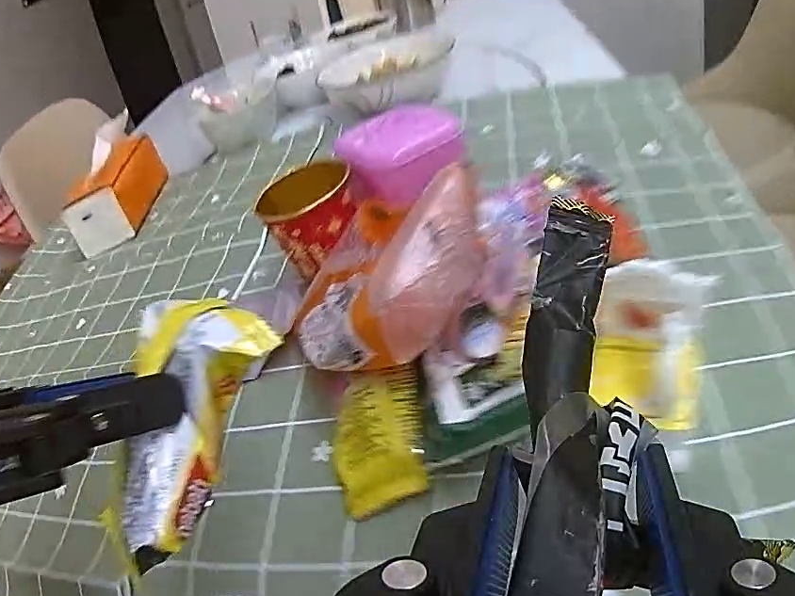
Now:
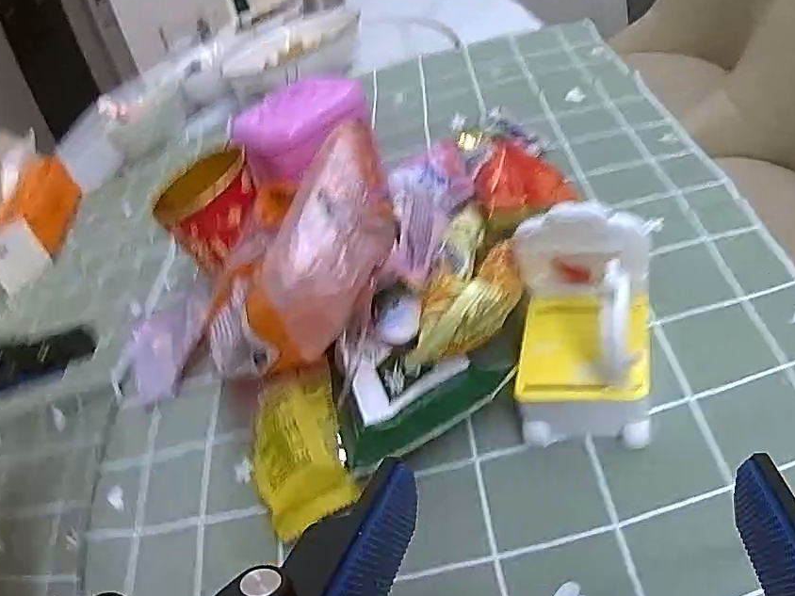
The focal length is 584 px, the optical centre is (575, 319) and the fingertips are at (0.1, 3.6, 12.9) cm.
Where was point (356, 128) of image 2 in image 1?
[463, 169]
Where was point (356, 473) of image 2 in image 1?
[431, 465]
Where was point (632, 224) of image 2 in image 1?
[691, 281]
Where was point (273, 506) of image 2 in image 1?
[349, 485]
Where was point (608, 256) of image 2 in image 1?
[668, 307]
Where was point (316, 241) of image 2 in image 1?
[421, 265]
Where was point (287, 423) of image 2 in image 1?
[371, 415]
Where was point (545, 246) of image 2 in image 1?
[615, 294]
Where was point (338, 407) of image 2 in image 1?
[420, 407]
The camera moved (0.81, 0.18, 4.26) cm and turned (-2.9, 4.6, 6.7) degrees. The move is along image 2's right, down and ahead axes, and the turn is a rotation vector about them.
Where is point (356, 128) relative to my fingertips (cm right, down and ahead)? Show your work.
Match in image 1: (463, 169)
Lens distortion: too large to triangulate
Estimated depth ≈ 23.8 cm
Right of the camera ≈ -9.8 cm
Down from the camera ≈ -8.6 cm
Offset = (right, down, depth) - fingertips = (-9.8, -8.6, 23.8) - (0.1, 3.6, 12.9) = (-9.9, -12.2, 10.9) cm
Between the fingers? no
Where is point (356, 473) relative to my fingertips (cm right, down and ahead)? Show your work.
Match in image 1: (431, 465)
Lens distortion: too large to triangulate
Estimated depth ≈ 23.0 cm
Right of the camera ≈ -9.3 cm
Down from the camera ≈ 6.5 cm
Offset = (right, down, depth) - fingertips = (-9.3, 6.5, 23.0) - (0.1, 3.6, 12.9) = (-9.4, 2.9, 10.1) cm
Between the fingers? no
